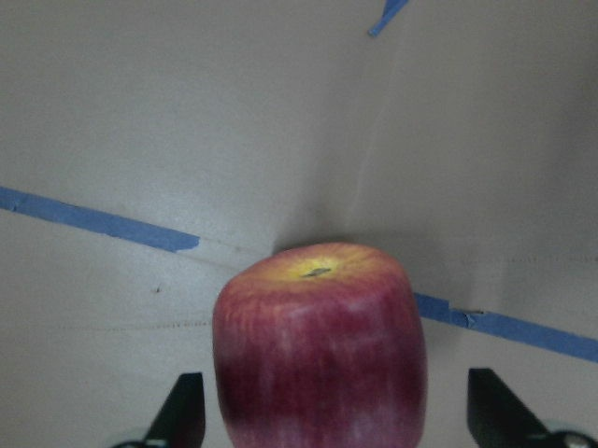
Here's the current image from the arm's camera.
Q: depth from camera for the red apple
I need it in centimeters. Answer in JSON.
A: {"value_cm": 12.1}
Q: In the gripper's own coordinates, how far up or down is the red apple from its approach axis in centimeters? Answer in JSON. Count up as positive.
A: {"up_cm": 2.7}
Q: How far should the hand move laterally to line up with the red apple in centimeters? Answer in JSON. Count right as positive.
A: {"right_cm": -0.6}
